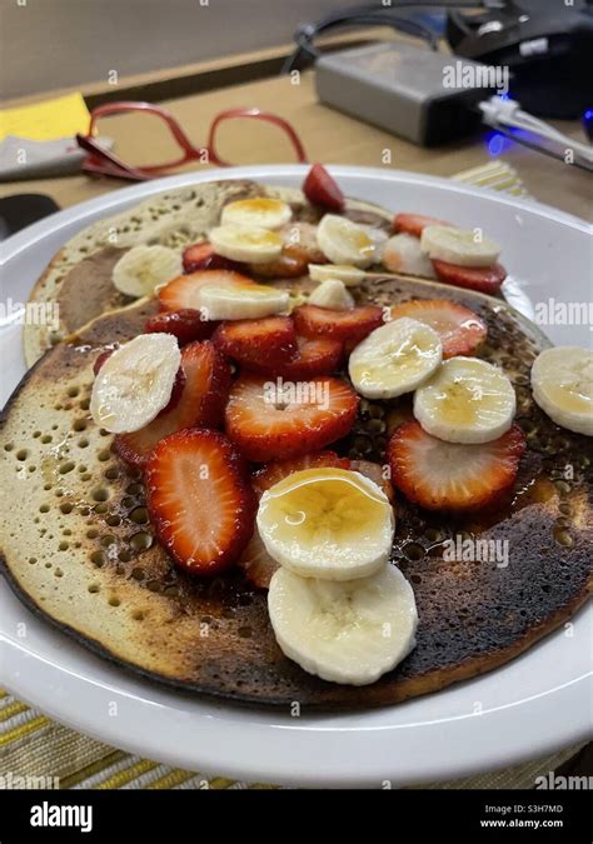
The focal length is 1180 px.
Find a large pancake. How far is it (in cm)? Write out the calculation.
Location: (136, 229)
Endpoints: (29, 299), (377, 206)
Span in the image = √((377 − 29)² + (299 − 206)²) = 360 px
Actual span ≈ 13.6 cm
Depth = focal length × actual span ÷ span in the image = 1180 × 13.6 ÷ 360 = 44.6 cm
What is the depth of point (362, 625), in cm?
30.7
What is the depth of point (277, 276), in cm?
41.2
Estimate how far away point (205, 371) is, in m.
0.35
